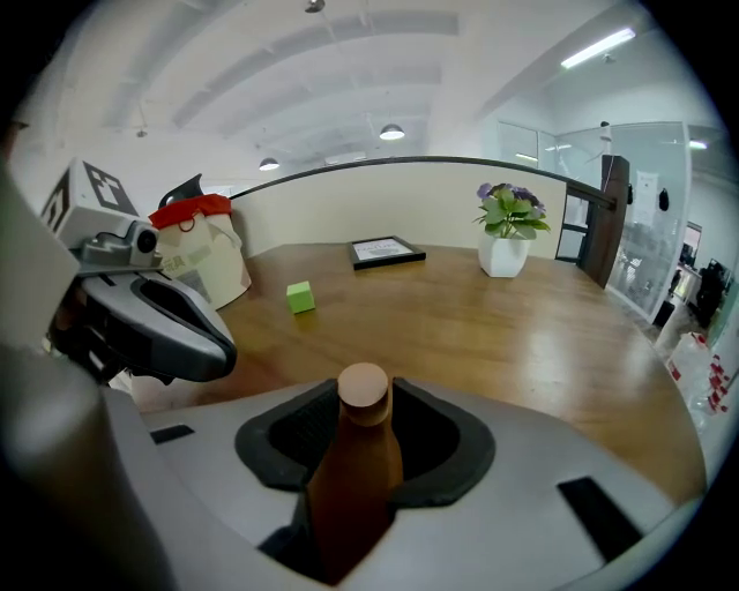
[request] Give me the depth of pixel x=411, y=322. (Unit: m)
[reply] 0.186 metres
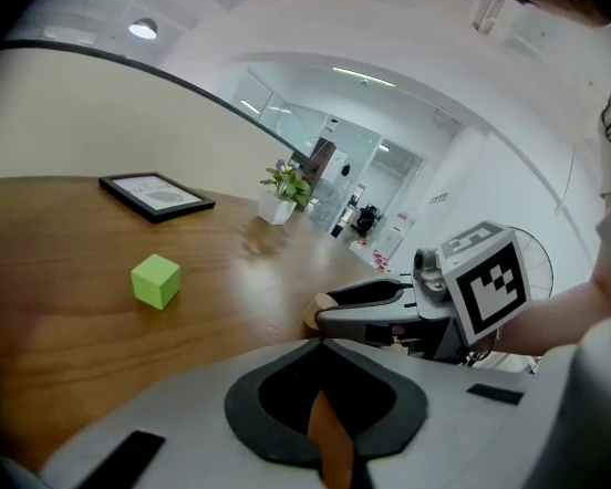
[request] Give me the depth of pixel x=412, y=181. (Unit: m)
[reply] 2.619 metres
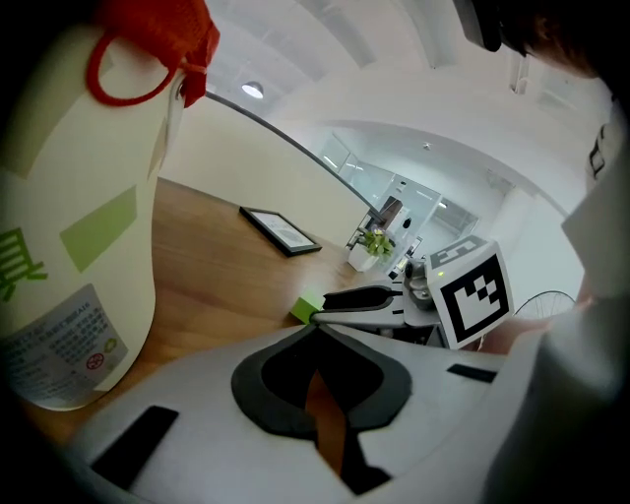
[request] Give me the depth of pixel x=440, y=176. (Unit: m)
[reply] 2.412 metres
